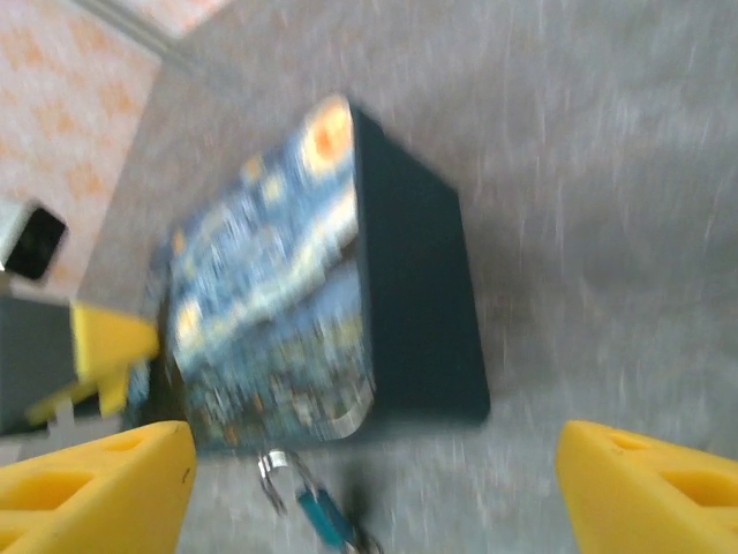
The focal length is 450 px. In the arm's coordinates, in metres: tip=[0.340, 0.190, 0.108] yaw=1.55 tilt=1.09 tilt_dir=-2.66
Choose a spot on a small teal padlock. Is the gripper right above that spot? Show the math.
Small teal padlock: at (344, 537)
Where the gripper would land: (557, 457)
Gap right in the picture ≈ -0.089 m
Gap up in the picture ≈ -0.029 m
Picture right, in the arm's axes = (cos(yaw), sin(yaw)) = (cos(1.55), sin(1.55)) = (0.021, 1.000)
Picture up, in the arm's axes = (-sin(yaw), cos(yaw)) = (-1.000, 0.021)
Move = gap right * picture right + gap up * picture up = -0.089 * (0.021, 1.000) + (-0.029) * (-1.000, 0.021) = (0.027, -0.090) m
Target = tip + move = (0.340, 0.190) + (0.027, -0.090) = (0.367, 0.100) m
Length of the move = sqrt(0.027^2 + (-0.090)^2) = 0.094 m
Lined up (within 0.02 m)? 0.094 >= 0.02, so no
